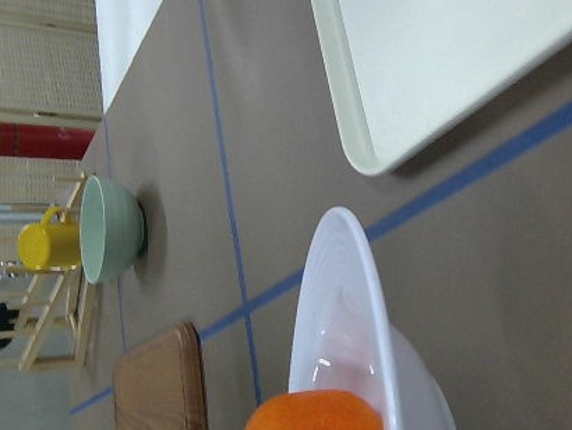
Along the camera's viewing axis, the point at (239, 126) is 593 mm out.
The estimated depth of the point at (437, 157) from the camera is 357 mm.
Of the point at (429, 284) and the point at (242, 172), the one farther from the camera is the point at (242, 172).
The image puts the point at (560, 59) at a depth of 283 mm.
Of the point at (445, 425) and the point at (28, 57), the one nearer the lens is the point at (445, 425).
